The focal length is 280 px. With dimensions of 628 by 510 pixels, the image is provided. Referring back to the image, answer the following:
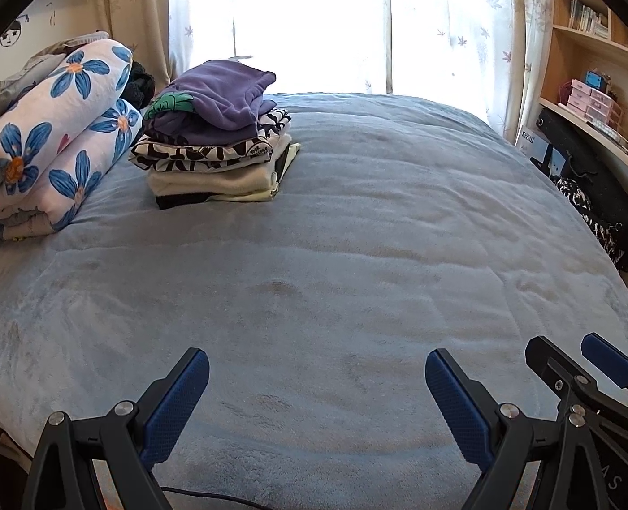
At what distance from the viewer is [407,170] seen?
21.99 inches

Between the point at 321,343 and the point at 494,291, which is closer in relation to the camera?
the point at 321,343

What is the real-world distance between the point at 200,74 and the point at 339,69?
0.918 metres

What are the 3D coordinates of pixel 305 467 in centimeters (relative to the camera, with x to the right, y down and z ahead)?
(-0.7, 17.1, 17.6)

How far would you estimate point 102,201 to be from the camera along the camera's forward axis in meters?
0.494

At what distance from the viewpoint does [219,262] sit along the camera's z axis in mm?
345

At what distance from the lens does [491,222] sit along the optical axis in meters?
0.449

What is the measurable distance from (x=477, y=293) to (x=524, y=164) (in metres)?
0.732

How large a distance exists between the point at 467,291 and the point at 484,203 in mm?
288

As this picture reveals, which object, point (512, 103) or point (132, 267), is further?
point (512, 103)

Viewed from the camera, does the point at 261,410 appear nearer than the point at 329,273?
Yes

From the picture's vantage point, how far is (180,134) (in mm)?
389

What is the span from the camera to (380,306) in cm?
30.1

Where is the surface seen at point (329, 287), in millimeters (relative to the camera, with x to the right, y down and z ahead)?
(18, 37, 320)

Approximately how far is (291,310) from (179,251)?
0.196 meters

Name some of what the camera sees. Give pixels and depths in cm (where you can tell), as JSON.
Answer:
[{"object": "rolled quilt", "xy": [46, 141]}, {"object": "blue-grey fleece blanket", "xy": [359, 250], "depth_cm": 36.7}]

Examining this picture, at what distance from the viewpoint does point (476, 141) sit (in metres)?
0.762

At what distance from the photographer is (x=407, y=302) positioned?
306 millimetres
